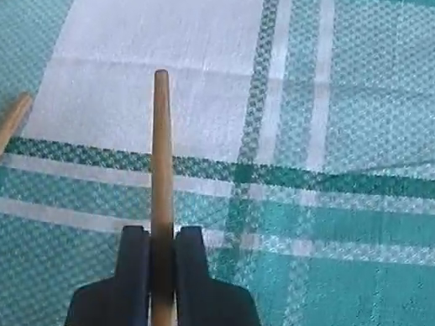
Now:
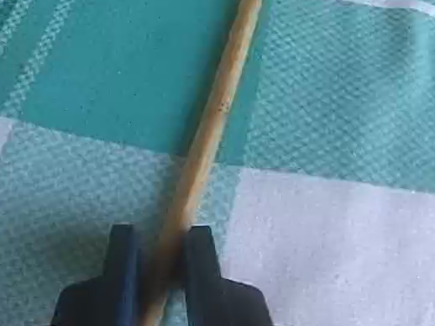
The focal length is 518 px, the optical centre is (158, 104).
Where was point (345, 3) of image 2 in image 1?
[65, 230]
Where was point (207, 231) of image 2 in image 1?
out of view
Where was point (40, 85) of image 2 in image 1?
out of view
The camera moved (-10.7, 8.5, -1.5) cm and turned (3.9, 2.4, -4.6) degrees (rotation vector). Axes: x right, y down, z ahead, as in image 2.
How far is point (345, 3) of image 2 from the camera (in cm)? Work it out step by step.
In image 1: (65, 230)
Lens distortion: too large to triangulate
Depth ≈ 17.4 cm
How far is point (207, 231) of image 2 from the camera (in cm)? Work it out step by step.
In image 1: out of view, so can't triangulate
Depth ≈ 11.9 cm
